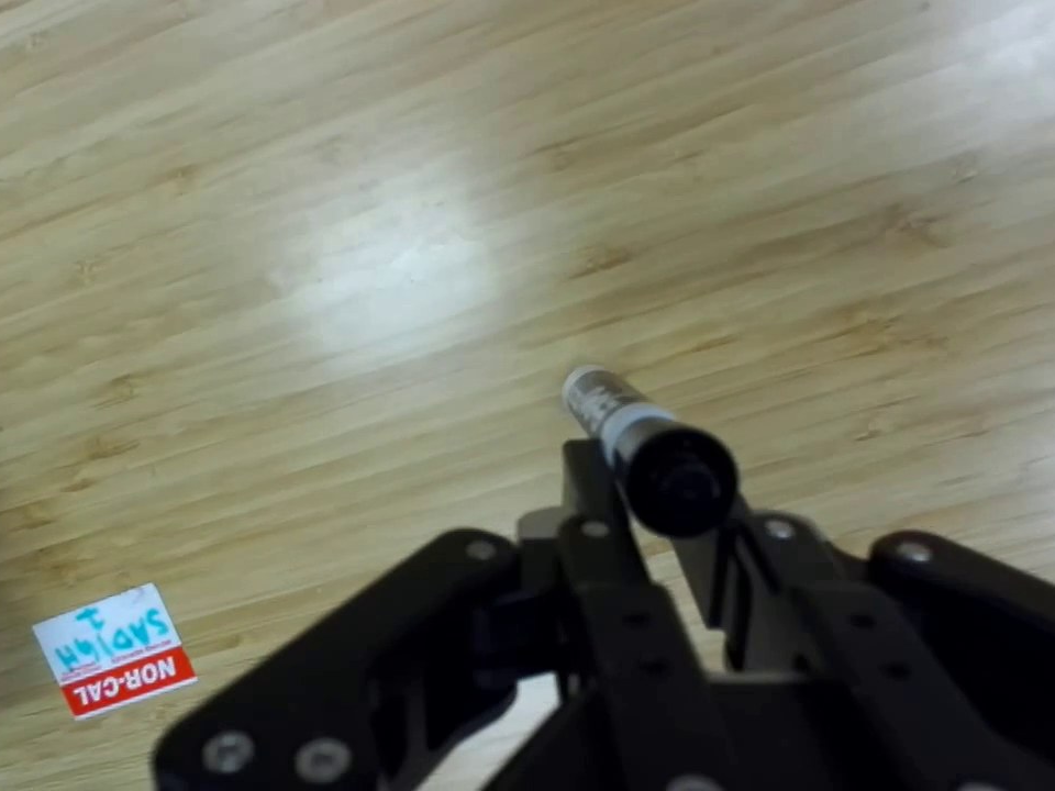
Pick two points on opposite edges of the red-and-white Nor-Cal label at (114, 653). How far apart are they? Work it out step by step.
True span ≈ 3.7 cm
Edge pixels: (96, 602), (131, 701)
Apparent span = √((131 − 96)² + (701 − 602)²) = 105 px
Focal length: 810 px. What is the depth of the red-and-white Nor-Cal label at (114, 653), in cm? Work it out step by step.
Depth = focal length × true span / apparent span = 810 × 3.7 / 105 = 28.5 cm
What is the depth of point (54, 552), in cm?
27.5
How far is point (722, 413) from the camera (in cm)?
23.6
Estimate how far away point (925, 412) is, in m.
0.23
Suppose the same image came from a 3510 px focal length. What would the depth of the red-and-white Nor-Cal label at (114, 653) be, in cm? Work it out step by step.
Depth = focal length × true span / apparent span = 3510 × 3.7 / 105 = 123.7 cm
